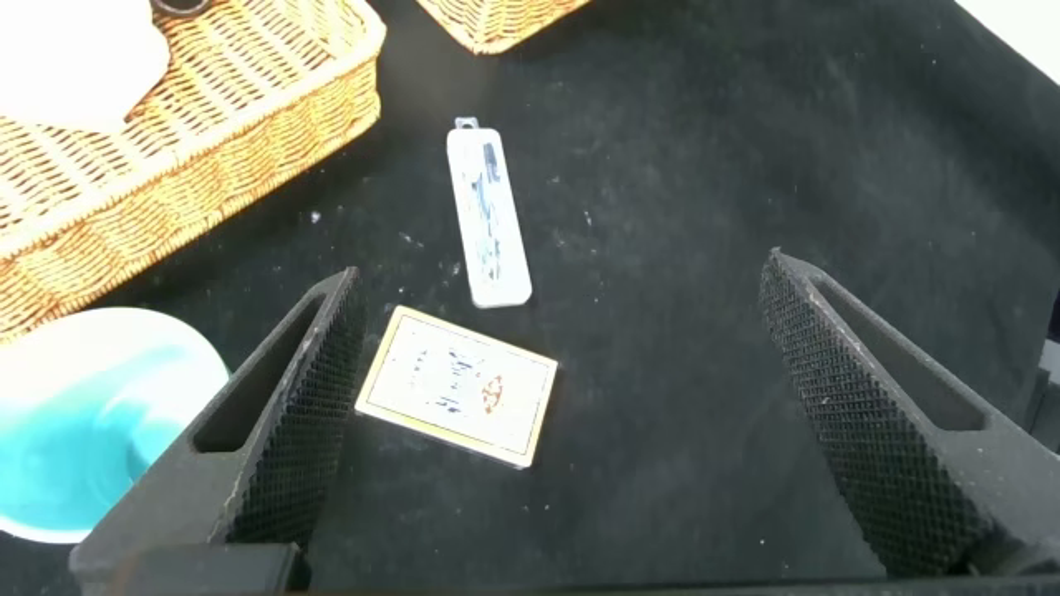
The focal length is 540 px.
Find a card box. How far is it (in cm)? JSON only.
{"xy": [456, 384], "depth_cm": 28.9}
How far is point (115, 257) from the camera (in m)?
0.267
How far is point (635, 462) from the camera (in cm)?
31.4
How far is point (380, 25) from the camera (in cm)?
30.4
